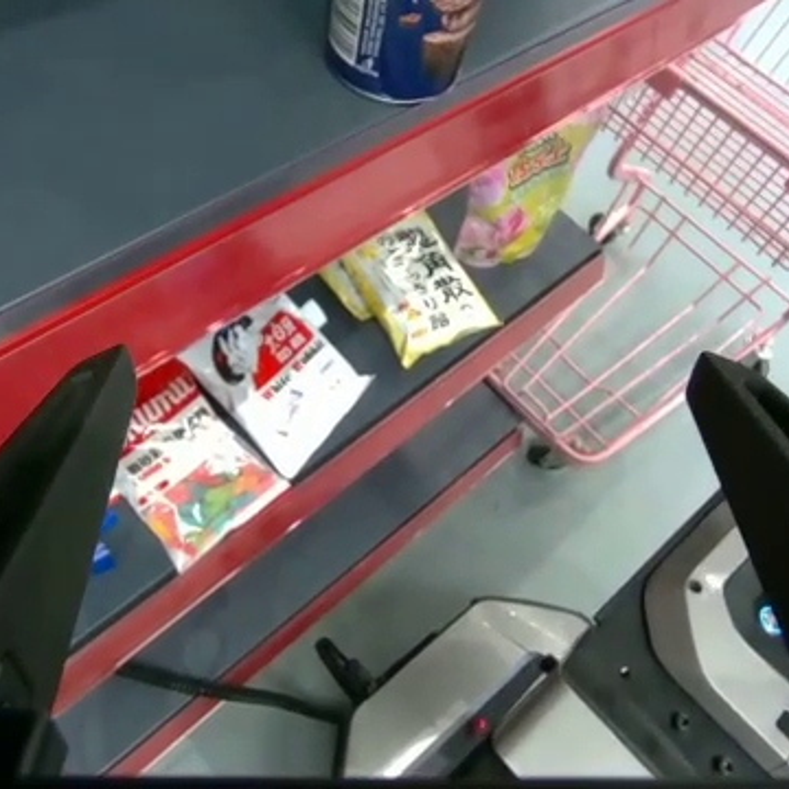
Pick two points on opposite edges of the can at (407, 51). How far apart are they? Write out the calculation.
Physical size ≈ 6.1 cm
Opposite edges: (327, 51), (463, 51)
Size in pixels = 463 - 327 = 136 px
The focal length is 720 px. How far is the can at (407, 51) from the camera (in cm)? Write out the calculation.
Depth = focal length * physical size / size in pixels = 720 * 6.1 / 136 = 32.3 cm
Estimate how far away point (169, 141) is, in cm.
29.7
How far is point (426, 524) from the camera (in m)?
1.19
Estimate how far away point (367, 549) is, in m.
1.09
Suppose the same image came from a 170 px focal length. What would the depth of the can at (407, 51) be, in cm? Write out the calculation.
Depth = focal length * physical size / size in pixels = 170 * 6.1 / 136 = 7.6 cm
